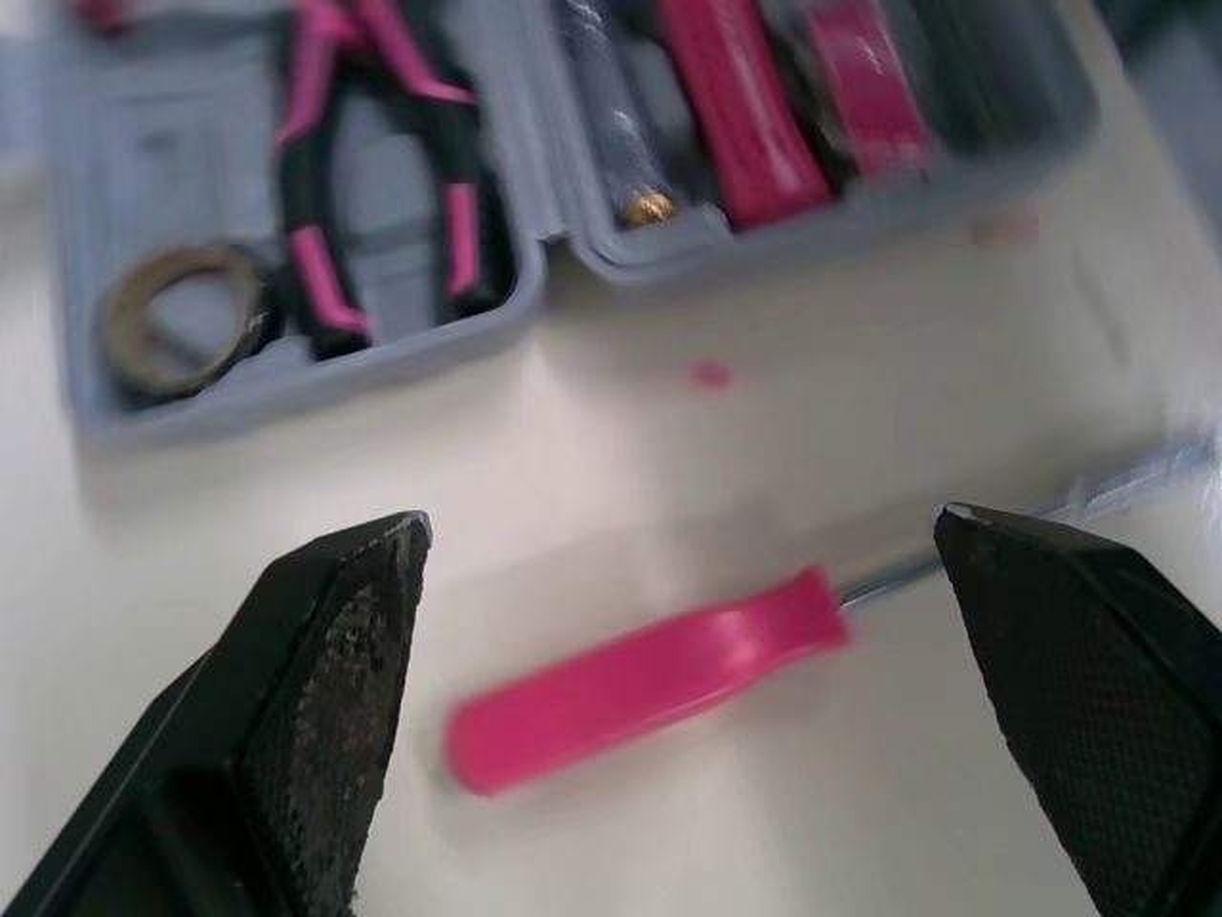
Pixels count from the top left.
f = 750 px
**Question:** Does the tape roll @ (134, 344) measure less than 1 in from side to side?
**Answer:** nope

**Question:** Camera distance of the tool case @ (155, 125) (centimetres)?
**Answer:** 19.4 cm

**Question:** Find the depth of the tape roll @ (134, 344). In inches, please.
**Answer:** 6.8 in

